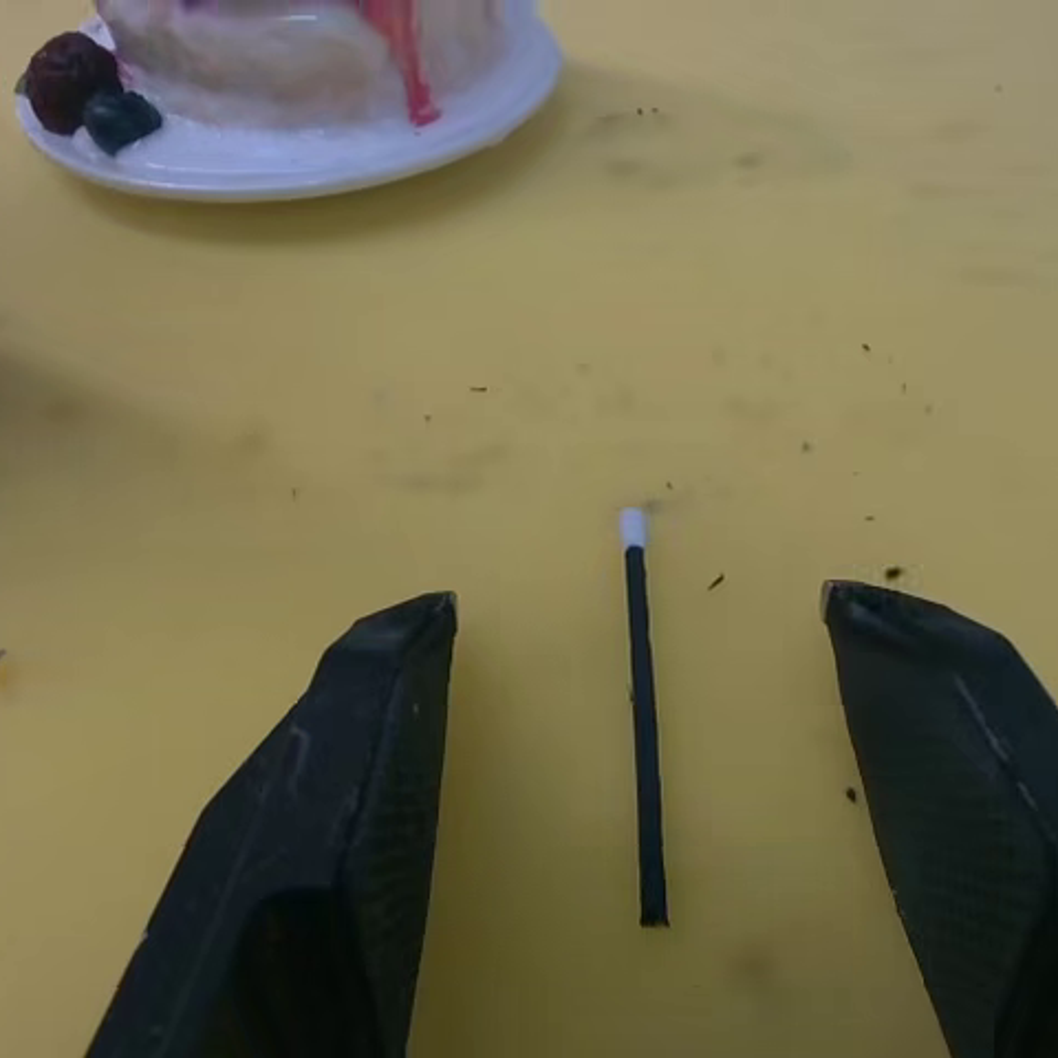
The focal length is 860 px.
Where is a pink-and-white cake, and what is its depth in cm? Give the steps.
Location: (258, 65)
Opposite edges: (122, 63), (497, 63)
Apparent size = 497 − 122 = 375 px
Real size ≈ 7.8 cm
Distance from the camera = focal length × real size / apparent size = 860 × 7.8 / 375 = 17.9 cm
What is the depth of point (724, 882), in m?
0.088
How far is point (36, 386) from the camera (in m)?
0.138
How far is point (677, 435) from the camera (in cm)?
13.2
